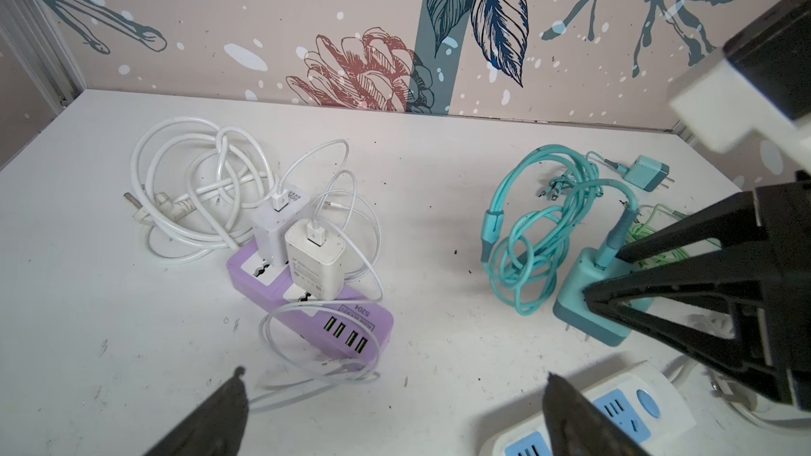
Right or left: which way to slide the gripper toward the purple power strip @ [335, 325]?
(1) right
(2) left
2

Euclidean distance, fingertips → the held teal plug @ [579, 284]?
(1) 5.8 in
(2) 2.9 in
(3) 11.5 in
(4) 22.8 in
1

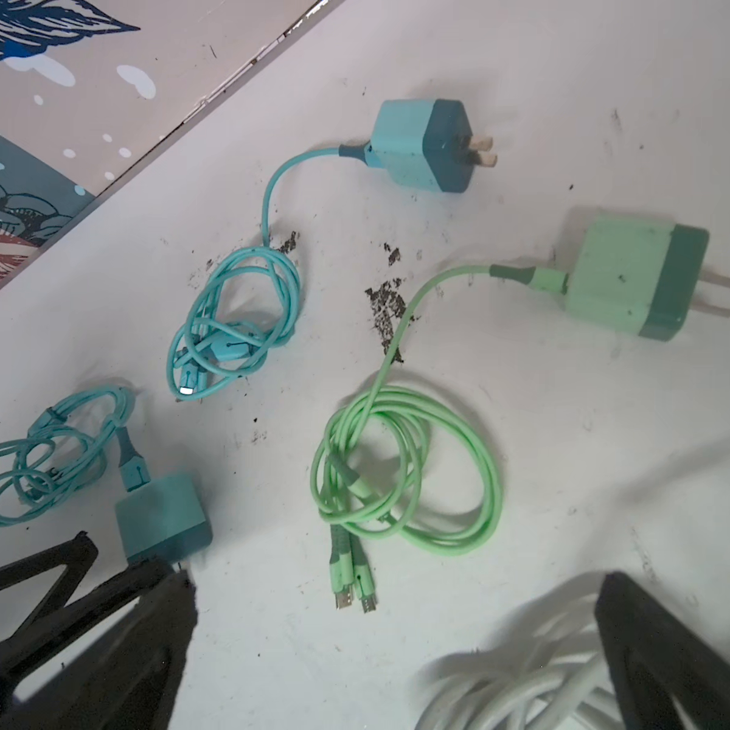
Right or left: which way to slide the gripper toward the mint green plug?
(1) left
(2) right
2

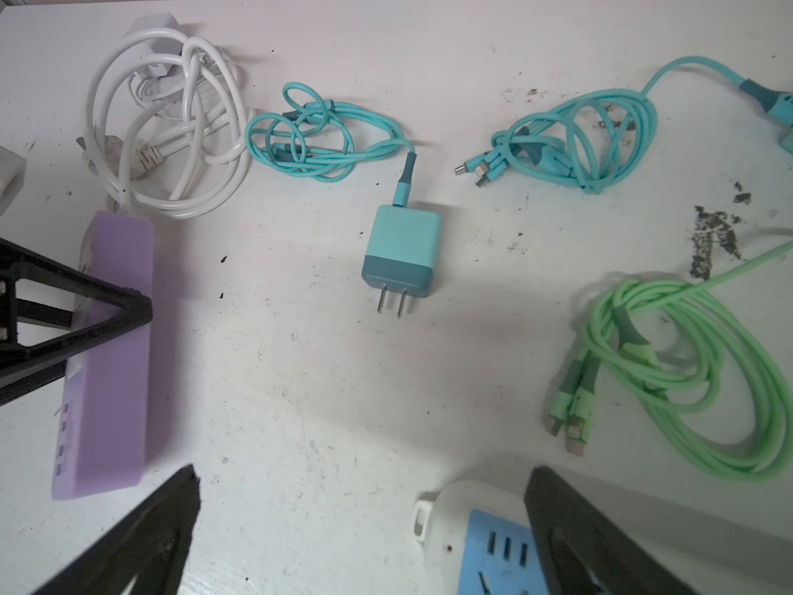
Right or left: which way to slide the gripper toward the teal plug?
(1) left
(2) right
2

